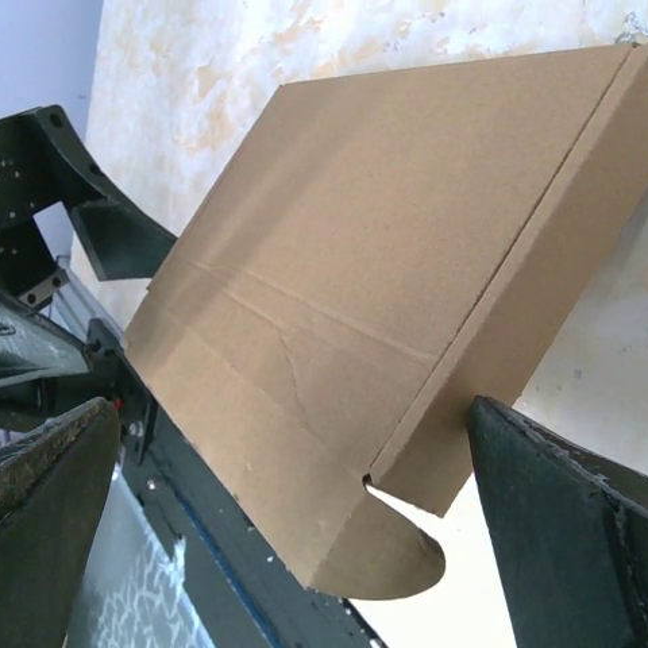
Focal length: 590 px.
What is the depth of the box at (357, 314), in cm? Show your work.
True span: about 15.6 cm
Edges: (249, 514), (497, 59)
Span in the image = sqrt((497 - 249)^2 + (514 - 59)^2) = 518 px
Depth = focal length * true span / span in the image = 590 * 15.6 / 518 = 17.8 cm
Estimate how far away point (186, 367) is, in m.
0.23
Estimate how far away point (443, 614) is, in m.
0.24
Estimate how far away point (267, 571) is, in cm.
35.0
